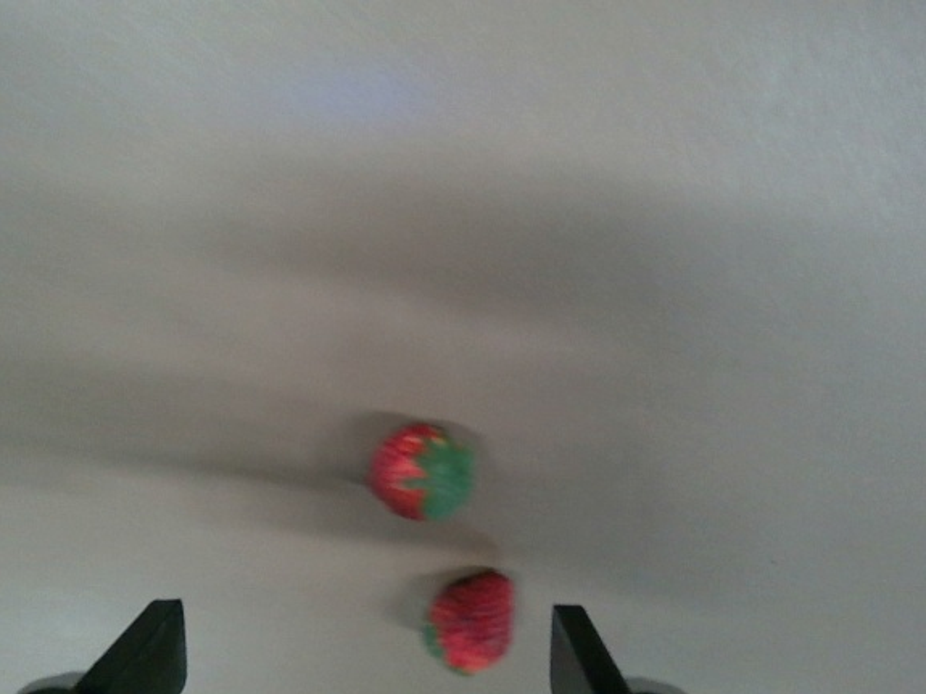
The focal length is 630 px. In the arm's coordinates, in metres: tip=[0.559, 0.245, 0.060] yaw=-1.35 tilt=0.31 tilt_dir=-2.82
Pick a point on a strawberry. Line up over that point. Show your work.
Strawberry: at (419, 474)
Where the gripper would land: (376, 482)
Gap right in the picture ≈ 0.015 m
Gap up in the picture ≈ 0.019 m
Picture right, in the arm's axes = (cos(yaw), sin(yaw)) = (cos(-1.35), sin(-1.35)) = (0.219, -0.976)
Picture up, in the arm's axes = (-sin(yaw), cos(yaw)) = (0.976, 0.219)
Move = gap right × picture right + gap up × picture up = 0.015 × (0.219, -0.976) + 0.019 × (0.976, 0.219) = (0.022, -0.010) m
New position = tip + move = (0.559, 0.245) + (0.022, -0.010) = (0.581, 0.235) m
Distance to move = √(0.022² + (-0.010)²) = 0.024 m
Lined up before the move (within 0.02 m)? 0.024 ≥ 0.02, so no
